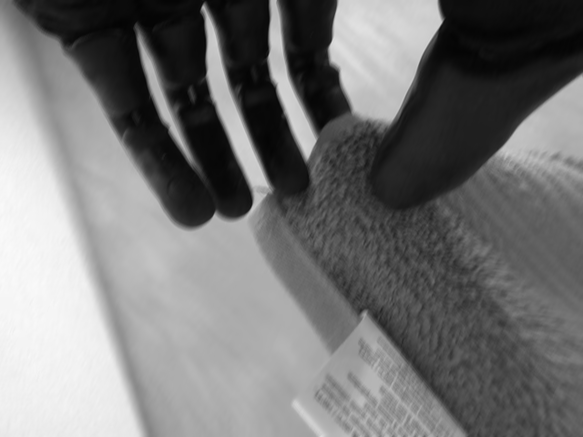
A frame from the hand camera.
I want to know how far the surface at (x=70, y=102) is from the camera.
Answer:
Close to 777 millimetres.
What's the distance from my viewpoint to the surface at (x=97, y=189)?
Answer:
I'd estimate 701 millimetres.
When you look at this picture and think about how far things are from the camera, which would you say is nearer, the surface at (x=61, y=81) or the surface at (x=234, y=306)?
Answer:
The nearer one is the surface at (x=234, y=306).
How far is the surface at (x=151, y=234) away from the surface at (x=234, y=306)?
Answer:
I get 212 millimetres.
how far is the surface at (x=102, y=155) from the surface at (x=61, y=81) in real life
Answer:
About 229 millimetres apart.
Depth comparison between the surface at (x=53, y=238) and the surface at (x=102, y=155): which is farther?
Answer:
Farther: the surface at (x=102, y=155)
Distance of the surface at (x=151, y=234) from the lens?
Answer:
Its depth is about 664 millimetres.
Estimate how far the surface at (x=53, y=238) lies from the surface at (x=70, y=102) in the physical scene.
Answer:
Roughly 341 millimetres.
